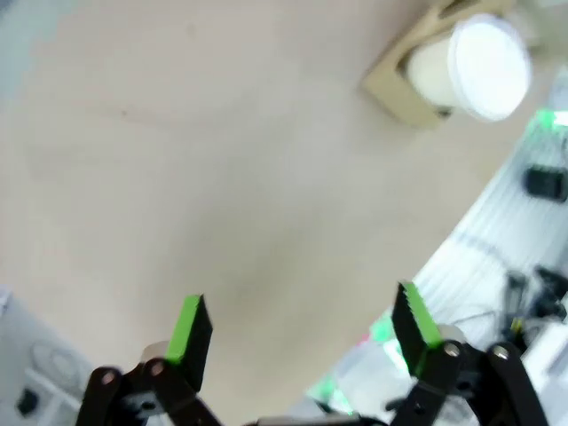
camera-to-point at (134, 254) distance (centimetres): 37.8
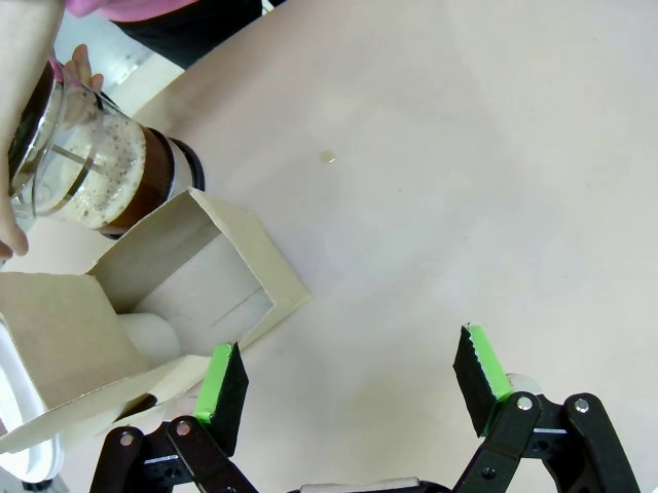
camera-to-point at (47, 297) distance (centimetres): 15.3
